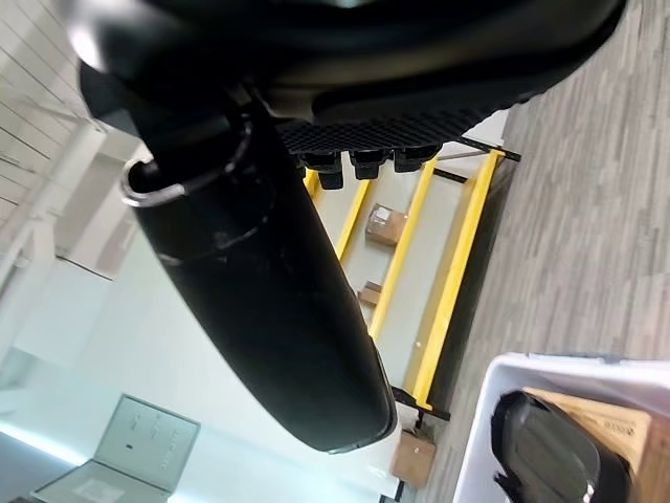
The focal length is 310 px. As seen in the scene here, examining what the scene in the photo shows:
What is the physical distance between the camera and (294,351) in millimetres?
75

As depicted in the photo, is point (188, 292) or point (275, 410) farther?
point (275, 410)

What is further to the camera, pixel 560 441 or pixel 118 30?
pixel 560 441

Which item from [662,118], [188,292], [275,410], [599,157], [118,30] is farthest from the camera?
[599,157]

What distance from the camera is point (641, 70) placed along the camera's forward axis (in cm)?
113.4

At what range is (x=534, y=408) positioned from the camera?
1.455ft

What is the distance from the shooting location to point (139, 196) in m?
0.057

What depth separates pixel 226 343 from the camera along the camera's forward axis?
0.073m

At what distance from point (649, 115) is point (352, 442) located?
4.876 feet

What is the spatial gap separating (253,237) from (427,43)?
4.2 cm

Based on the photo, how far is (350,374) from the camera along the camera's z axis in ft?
0.272

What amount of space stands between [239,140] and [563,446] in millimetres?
485

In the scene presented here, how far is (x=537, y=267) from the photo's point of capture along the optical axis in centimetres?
140.9

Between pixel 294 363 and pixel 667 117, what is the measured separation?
142.3 centimetres

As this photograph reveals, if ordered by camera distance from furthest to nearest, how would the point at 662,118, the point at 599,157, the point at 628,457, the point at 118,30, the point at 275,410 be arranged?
the point at 599,157 → the point at 662,118 → the point at 628,457 → the point at 275,410 → the point at 118,30

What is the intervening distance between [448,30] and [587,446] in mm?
455

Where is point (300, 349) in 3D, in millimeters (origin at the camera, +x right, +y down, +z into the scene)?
(-8, 21, 75)

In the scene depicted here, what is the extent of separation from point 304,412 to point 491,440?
562 millimetres

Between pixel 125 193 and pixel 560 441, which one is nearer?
pixel 125 193

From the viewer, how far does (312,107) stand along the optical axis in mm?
57

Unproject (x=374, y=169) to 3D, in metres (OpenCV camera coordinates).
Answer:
(0.016, -0.037, 0.126)

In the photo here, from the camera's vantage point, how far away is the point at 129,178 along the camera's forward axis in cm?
6.1

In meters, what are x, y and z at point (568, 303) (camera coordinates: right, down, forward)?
(0.838, 0.153, 1.131)
